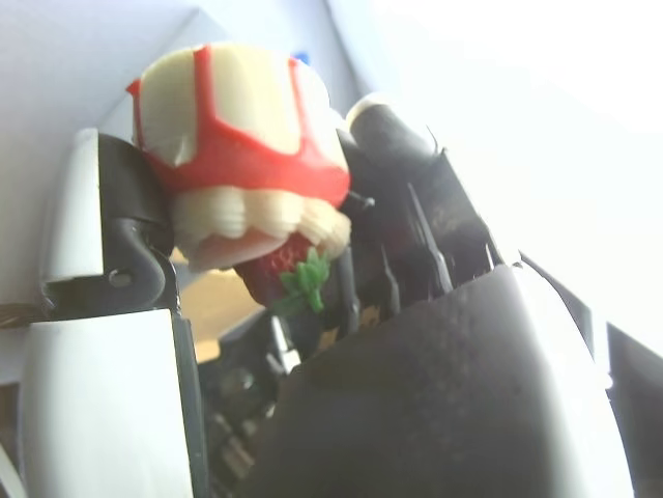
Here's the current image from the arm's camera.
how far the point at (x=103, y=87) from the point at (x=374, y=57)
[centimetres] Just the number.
29.0
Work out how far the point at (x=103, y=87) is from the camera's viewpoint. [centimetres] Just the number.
26.7
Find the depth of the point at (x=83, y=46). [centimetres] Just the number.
23.8
